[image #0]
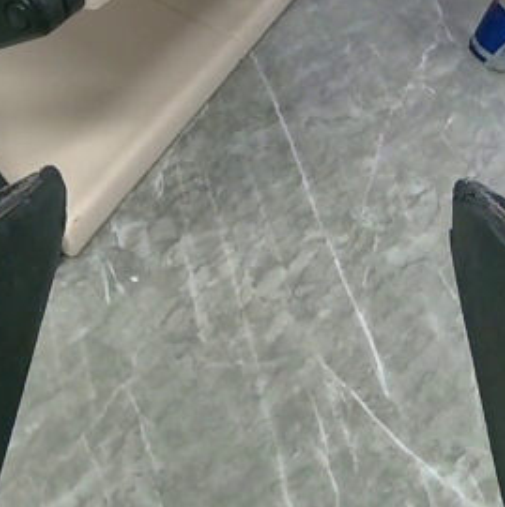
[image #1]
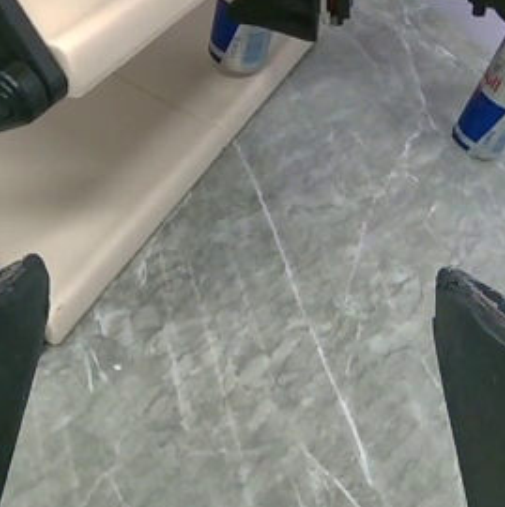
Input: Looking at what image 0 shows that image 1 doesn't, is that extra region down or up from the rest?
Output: down
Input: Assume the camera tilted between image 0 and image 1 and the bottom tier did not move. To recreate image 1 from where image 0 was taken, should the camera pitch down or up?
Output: up
